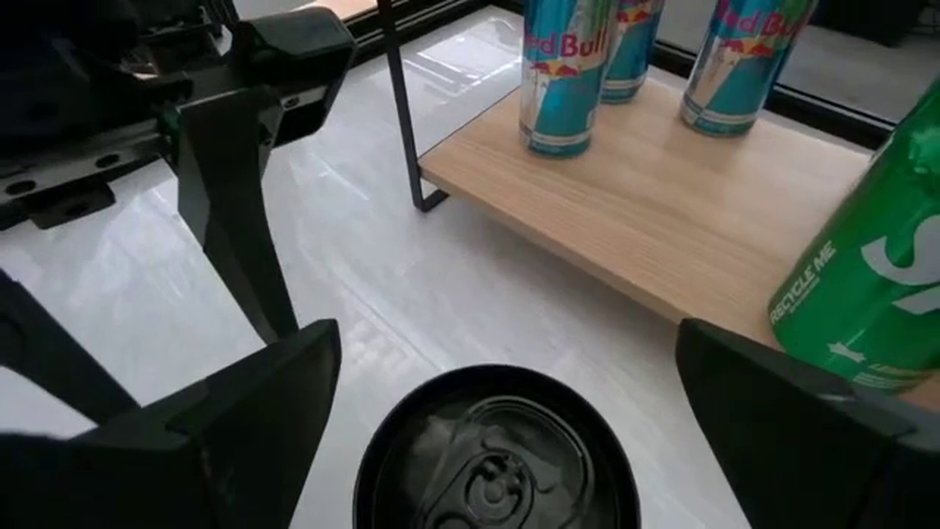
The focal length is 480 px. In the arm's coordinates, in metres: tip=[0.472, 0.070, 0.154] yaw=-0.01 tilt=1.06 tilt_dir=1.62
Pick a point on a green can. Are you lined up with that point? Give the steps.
Green can: pixel (857, 299)
Where the gripper would land, going straight down: (525, 512)
Gap right in the image ≈ 0.133 m
Gap up in the image ≈ 0.051 m
Image right, in the arm's axes = (cos(yaw), sin(yaw)) = (cos(-0.01), sin(-0.01)) = (1.000, -0.010)
Image up, in the arm's axes = (-sin(yaw), cos(yaw)) = (0.010, 1.000)
Move = gap right × image right + gap up × image up = 0.133 × (1.000, -0.010) + 0.051 × (0.010, 1.000) = (0.134, 0.050) m
New position = tip + move = (0.472, 0.070) + (0.134, 0.050) = (0.606, 0.120) m
Distance to move = √(0.134² + 0.050²) = 0.143 m
Lined up (within 0.02 m)? 0.143 ≥ 0.02, so no
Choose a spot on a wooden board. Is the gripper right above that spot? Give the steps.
Wooden board: pixel (683, 212)
Where the gripper would land, going straight down: (525, 512)
Gap right in the image ≈ 0.109 m
Gap up in the image ≈ 0.157 m
Image right, in the arm's axes = (cos(yaw), sin(yaw)) = (cos(-0.01), sin(-0.01)) = (1.000, -0.010)
Image up, in the arm's axes = (-sin(yaw), cos(yaw)) = (0.010, 1.000)
Move = gap right × image right + gap up × image up = 0.109 × (1.000, -0.010) + 0.157 × (0.010, 1.000) = (0.111, 0.156) m
New position = tip + move = (0.472, 0.070) + (0.111, 0.156) = (0.583, 0.226) m
Distance to move = √(0.111² + 0.156²) = 0.191 m
Lined up (within 0.02 m)? 0.191 ≥ 0.02, so no
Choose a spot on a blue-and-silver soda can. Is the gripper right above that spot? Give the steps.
Blue-and-silver soda can: pixel (635, 21)
Where the gripper would land, going straight down: (525, 512)
Gap right in the image ≈ 0.096 m
Gap up in the image ≈ 0.275 m
Image right, in the arm's axes = (cos(yaw), sin(yaw)) = (cos(-0.01), sin(-0.01)) = (1.000, -0.010)
Image up, in the arm's axes = (-sin(yaw), cos(yaw)) = (0.010, 1.000)
Move = gap right × image right + gap up × image up = 0.096 × (1.000, -0.010) + 0.275 × (0.010, 1.000) = (0.099, 0.274) m
New position = tip + move = (0.472, 0.070) + (0.099, 0.274) = (0.571, 0.344) m
Distance to move = √(0.099² + 0.274²) = 0.291 m
Lined up (within 0.02 m)? 0.291 ≥ 0.02, so no
